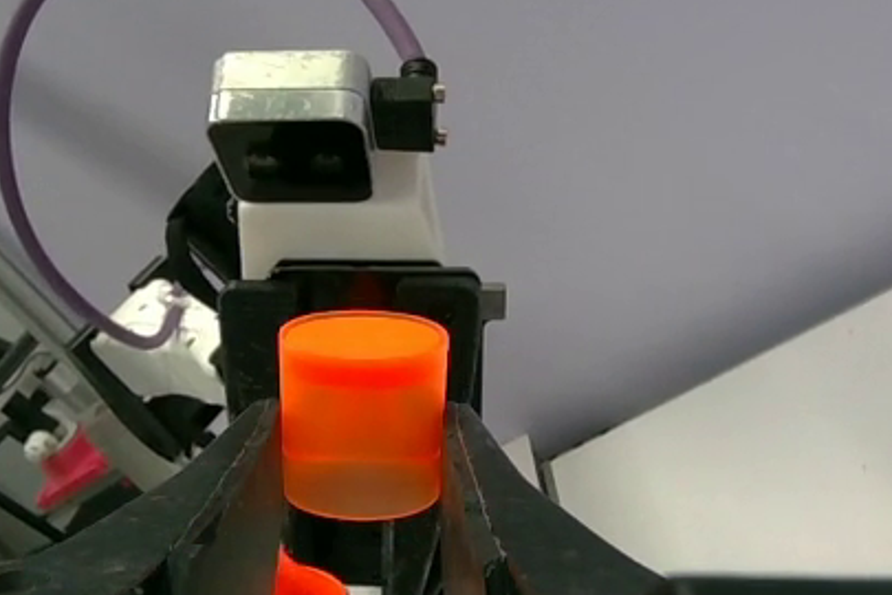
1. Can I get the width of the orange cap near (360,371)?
0.024 m
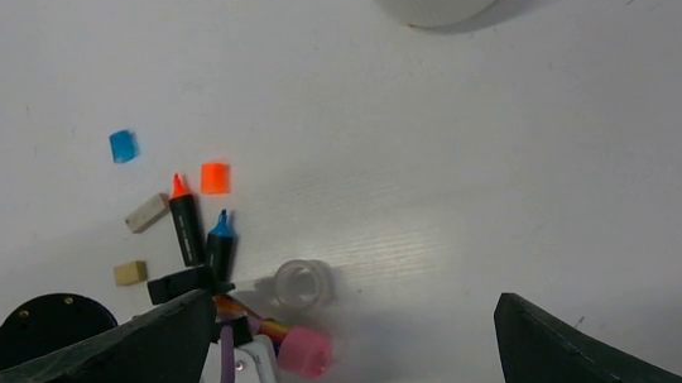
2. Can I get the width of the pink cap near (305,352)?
0.047 m
